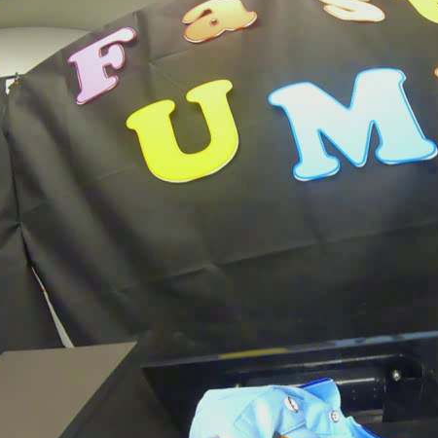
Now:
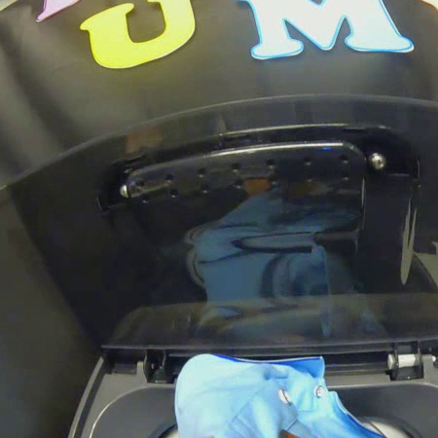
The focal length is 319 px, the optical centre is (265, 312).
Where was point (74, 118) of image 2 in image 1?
[139, 235]
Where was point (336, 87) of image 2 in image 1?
[372, 207]
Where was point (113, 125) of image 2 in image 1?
[176, 247]
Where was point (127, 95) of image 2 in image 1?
[185, 215]
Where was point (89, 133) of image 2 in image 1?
[155, 254]
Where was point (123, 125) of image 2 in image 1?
[185, 247]
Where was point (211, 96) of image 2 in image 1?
[263, 221]
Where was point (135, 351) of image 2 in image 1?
out of view
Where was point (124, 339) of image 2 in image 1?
out of view
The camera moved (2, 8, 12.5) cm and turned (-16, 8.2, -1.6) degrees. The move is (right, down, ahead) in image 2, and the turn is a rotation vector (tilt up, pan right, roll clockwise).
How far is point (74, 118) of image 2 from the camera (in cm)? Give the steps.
Match in image 1: (139, 235)
Lens distortion: too large to triangulate
Depth by eye ~ 55.7 cm
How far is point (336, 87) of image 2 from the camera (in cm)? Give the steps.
Match in image 1: (372, 207)
Lens distortion: too large to triangulate
Depth by eye ~ 50.6 cm
